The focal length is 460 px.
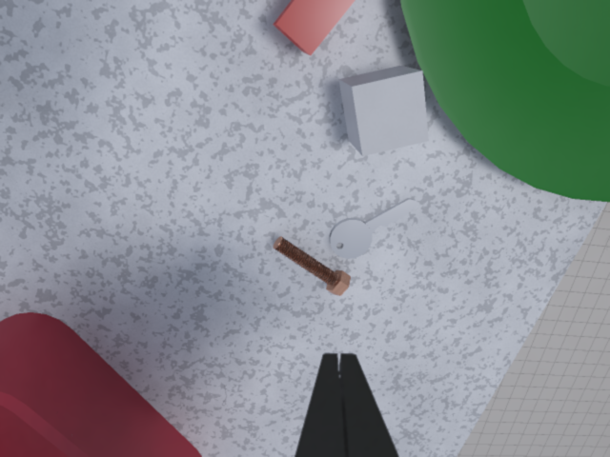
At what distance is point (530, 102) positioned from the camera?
22.2 cm

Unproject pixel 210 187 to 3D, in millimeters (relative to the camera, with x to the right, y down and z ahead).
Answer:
(-47, -21, 232)

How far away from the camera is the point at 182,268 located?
24.8 cm

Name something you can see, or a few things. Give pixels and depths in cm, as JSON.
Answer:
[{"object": "bolt", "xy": [315, 267], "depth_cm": 24.6}, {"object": "cube", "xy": [385, 109], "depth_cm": 19.6}, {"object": "block", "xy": [310, 21], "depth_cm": 18.3}, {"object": "key", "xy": [362, 230], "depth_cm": 24.8}]

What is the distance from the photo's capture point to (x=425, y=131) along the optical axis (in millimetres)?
202

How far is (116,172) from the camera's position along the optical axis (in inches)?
8.80

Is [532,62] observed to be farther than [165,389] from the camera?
No

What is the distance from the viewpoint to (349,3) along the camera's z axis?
18.2cm

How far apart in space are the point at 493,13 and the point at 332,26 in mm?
77

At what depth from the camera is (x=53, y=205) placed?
226 mm

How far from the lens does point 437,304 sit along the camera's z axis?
276 mm

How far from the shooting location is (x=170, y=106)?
214 mm

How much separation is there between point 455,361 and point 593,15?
8.03 inches

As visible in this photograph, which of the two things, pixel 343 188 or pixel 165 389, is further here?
pixel 165 389

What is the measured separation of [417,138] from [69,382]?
0.21 meters

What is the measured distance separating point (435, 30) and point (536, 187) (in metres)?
0.10

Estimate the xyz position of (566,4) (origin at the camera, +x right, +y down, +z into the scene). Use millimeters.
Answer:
(120, -103, 212)

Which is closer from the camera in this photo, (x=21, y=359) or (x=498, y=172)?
(x=21, y=359)
